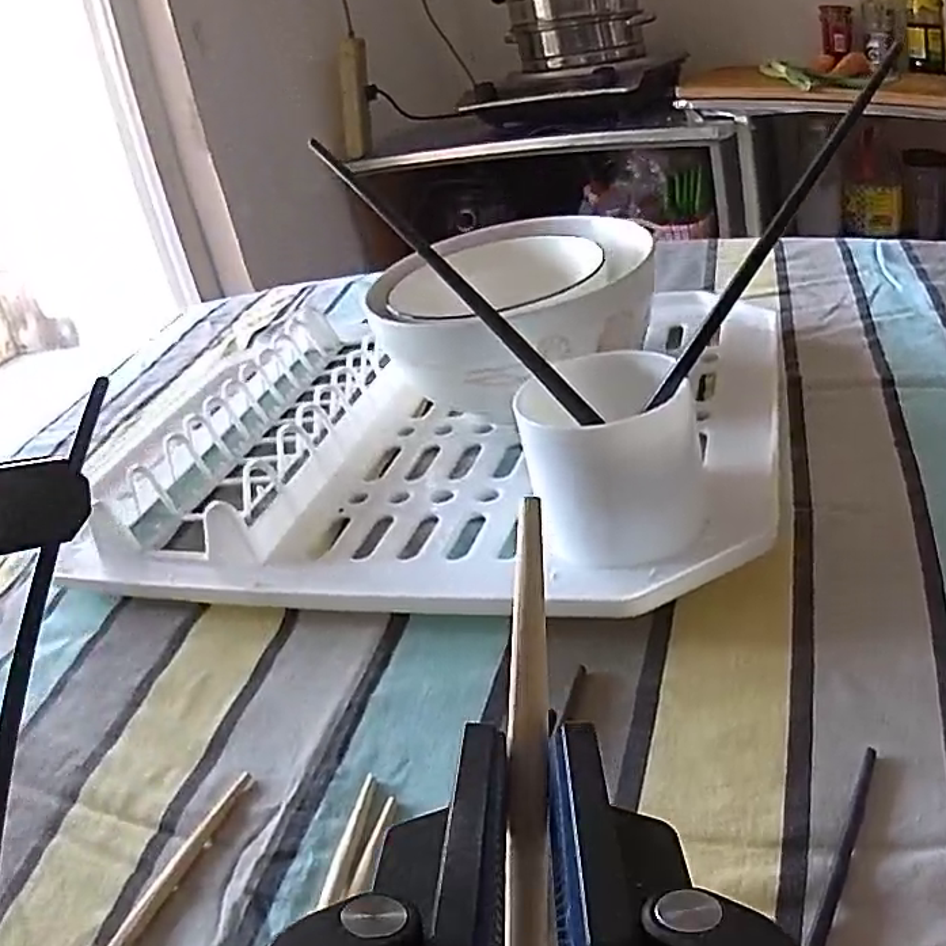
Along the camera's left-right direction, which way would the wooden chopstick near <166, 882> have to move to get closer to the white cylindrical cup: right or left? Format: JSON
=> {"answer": "right"}
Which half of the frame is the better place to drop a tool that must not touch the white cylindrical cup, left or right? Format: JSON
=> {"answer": "left"}
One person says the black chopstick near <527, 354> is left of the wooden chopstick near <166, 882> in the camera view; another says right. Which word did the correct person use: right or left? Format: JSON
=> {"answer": "right"}
